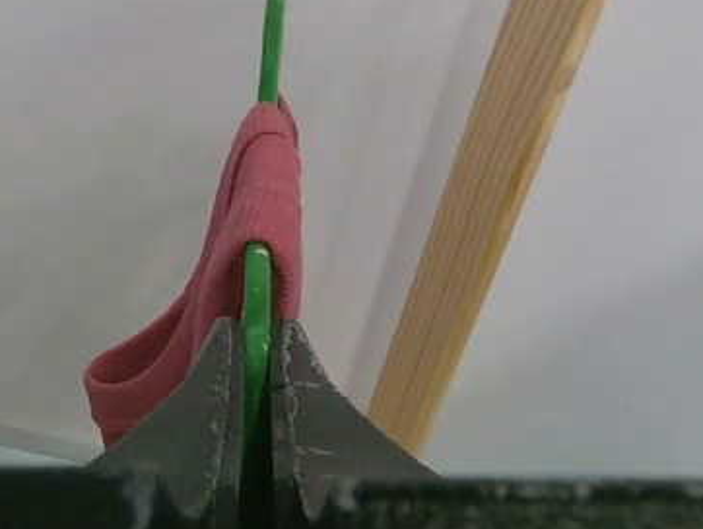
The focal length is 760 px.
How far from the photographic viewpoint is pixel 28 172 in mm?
565

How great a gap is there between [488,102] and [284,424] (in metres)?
0.371

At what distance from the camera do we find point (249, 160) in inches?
7.32

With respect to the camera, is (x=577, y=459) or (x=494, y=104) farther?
(x=577, y=459)

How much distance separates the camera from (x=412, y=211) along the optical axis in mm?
587

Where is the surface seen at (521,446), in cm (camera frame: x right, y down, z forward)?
(15.0, 16.2, 70.1)

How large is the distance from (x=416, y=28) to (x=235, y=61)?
12.6 centimetres

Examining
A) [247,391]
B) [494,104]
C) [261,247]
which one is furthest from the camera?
[494,104]

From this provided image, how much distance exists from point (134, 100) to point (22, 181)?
11.8 centimetres

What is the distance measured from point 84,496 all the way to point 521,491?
0.020 meters

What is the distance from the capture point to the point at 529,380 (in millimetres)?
662

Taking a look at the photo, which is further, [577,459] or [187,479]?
[577,459]

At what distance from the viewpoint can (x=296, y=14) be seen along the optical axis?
1.677 ft

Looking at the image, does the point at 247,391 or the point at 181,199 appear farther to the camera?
the point at 181,199

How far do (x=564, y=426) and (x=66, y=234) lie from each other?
1.498ft

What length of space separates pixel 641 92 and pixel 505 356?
0.771ft

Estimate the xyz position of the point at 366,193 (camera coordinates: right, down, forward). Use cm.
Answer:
(1.0, -5.4, 57.9)

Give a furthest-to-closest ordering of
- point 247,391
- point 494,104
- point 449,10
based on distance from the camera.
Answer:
point 449,10 > point 494,104 > point 247,391

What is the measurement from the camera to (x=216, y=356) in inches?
4.69

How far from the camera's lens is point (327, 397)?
0.337 ft

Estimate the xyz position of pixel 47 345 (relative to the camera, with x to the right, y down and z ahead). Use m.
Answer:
(-0.270, 0.072, 0.649)

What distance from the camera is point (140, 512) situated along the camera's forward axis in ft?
0.121

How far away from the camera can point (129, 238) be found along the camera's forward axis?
1.956 ft
